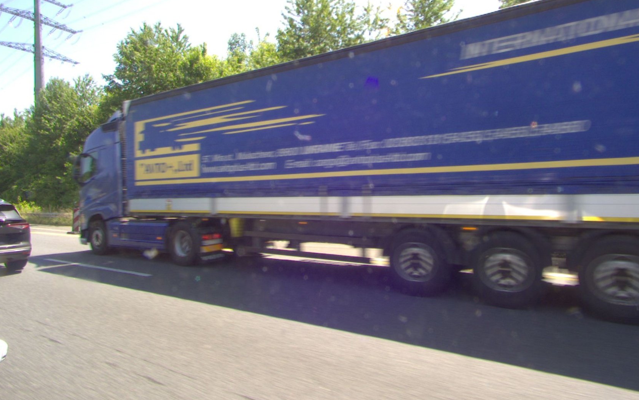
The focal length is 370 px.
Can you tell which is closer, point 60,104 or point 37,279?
point 37,279

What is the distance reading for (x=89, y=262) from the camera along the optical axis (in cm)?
950

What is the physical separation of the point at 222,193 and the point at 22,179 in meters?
44.6

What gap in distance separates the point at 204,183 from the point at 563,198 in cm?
681

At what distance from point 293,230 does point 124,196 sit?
211 inches

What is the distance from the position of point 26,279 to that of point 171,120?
423 cm

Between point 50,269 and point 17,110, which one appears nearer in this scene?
point 50,269

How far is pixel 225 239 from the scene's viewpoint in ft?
28.2

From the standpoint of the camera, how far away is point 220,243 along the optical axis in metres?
8.45

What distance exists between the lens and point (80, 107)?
42469mm

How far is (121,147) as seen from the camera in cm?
1059

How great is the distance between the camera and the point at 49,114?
44.2 m

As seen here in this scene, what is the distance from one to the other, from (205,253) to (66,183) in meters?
33.0

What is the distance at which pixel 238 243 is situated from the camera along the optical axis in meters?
9.02

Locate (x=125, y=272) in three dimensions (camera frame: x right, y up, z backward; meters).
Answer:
(-4.06, -1.46, -8.08)

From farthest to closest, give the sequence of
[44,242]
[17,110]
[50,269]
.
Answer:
1. [17,110]
2. [44,242]
3. [50,269]

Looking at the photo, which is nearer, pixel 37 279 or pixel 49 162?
pixel 37 279

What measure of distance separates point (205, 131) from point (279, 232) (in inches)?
108

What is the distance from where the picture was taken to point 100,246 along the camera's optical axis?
1095 cm

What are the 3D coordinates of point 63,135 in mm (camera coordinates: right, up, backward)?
(-30567, 7469, -46496)

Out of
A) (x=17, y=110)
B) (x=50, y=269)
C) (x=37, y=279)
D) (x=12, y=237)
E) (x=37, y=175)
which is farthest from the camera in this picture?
(x=17, y=110)

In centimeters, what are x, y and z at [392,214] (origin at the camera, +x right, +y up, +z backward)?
(116, -22, -589)

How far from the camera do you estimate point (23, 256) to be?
816 centimetres
